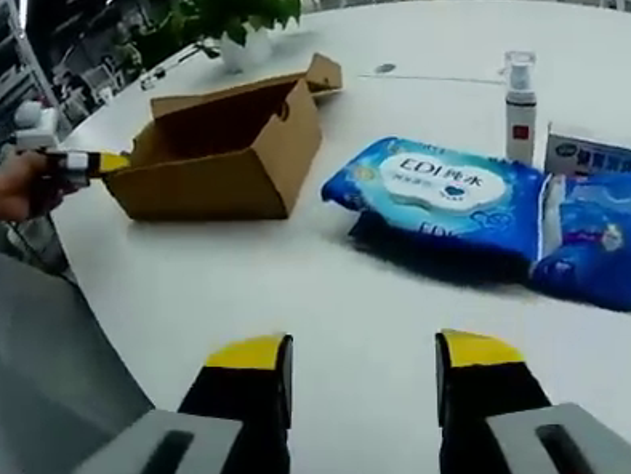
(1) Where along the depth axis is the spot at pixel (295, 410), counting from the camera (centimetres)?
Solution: 22.3 centimetres.
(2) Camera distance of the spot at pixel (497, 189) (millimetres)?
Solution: Maybe 238 millimetres.
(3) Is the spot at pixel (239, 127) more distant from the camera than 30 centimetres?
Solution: Yep.
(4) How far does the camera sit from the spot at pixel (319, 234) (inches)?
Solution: About 13.0 inches from the camera.
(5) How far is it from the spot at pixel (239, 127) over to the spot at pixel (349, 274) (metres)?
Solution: The distance is about 0.303 metres.
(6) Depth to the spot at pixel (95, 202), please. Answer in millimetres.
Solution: 596 millimetres, roughly.
